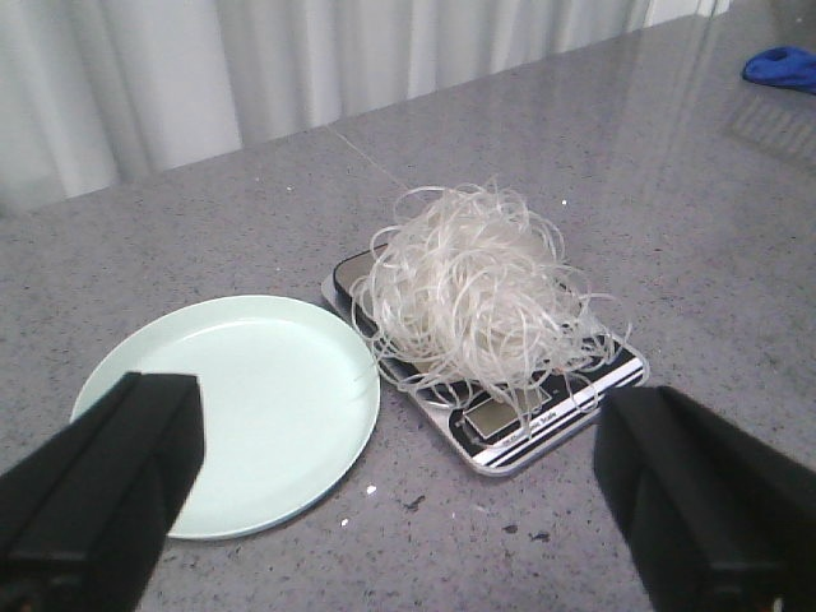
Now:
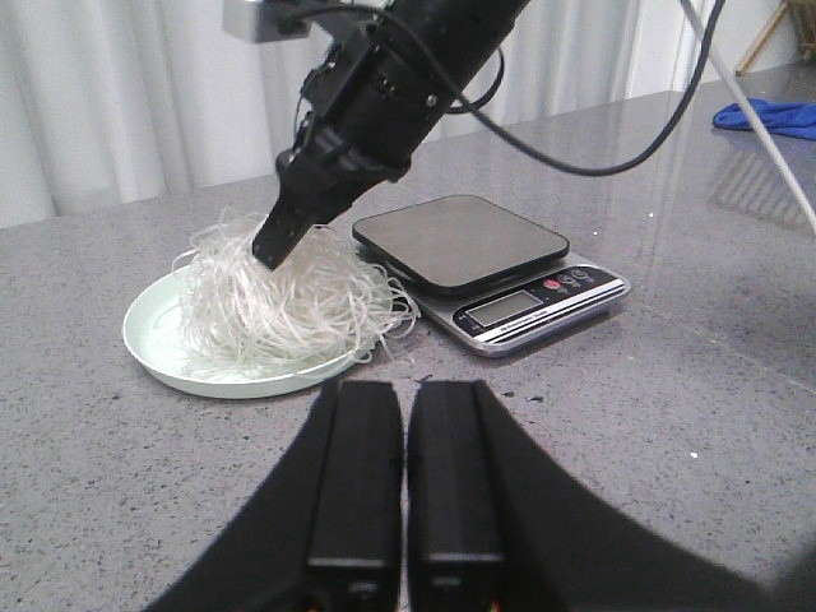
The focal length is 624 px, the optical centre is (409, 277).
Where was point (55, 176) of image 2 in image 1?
out of view
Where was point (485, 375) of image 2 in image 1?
[484, 497]
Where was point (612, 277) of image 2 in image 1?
[630, 354]
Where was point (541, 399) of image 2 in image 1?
[547, 537]
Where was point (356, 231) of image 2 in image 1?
[337, 280]
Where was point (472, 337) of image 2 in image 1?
[470, 456]
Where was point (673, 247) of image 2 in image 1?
[695, 284]
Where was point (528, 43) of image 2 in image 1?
out of view
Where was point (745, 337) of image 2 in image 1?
[771, 435]
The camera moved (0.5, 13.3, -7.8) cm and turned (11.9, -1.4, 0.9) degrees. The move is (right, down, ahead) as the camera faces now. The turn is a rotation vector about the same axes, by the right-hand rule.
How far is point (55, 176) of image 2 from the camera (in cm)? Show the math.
Match in image 1: out of view, so can't triangulate
Estimated depth ≈ 65.6 cm
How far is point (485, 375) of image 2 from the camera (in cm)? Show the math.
Match in image 1: (484, 497)
Lens distortion: small
With the camera's turn undone = (484, 497) rotated by (-11.9, 1.4, -0.9) degrees = (513, 656)
Disparity in y = 656 - 375 = 281 px
Pixels from centre = 656 - 277 = 379 px
Depth = (focal length * move down - pixels from centre * move ahead) / disparity = (624 * 13.3 - 379 * (-7.8)) / 281 = (8299.2 - (-2956.2)) / 281 = 11255.4 / 281 = 40.1 cm
